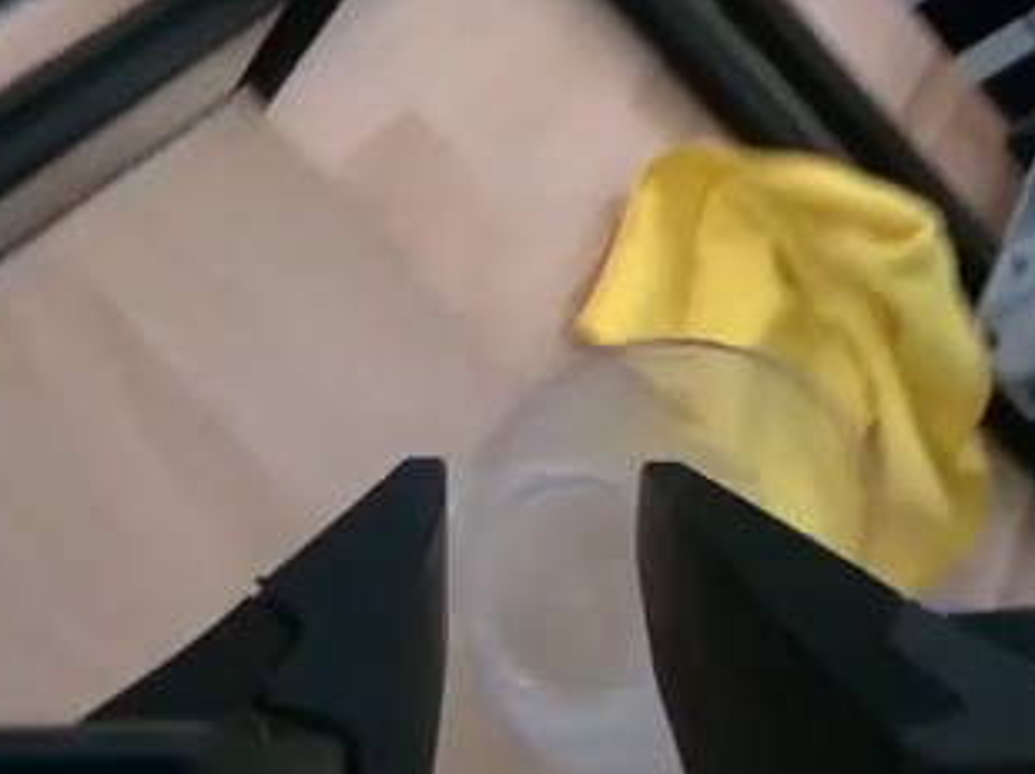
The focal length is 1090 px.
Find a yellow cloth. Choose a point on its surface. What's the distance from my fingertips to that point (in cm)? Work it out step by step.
Where the fingertips would meet: at (549, 507), depth ≈ 11.0 cm
Yellow cloth: at (778, 256), depth ≈ 39.0 cm
Ahead = object depth − fingertip depth = 39.0 − 11.0 = 28.0 cm
Right of the fingertips ≈ 10.9 cm
Down from the fingertips ≈ -4.1 cm
Distance = √(ahead² + right² + down²) = √(28.0² + 10.9² + (-4.1)²) = 30.3 cm
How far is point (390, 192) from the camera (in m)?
0.363
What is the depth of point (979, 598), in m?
0.437
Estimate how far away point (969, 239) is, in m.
0.487
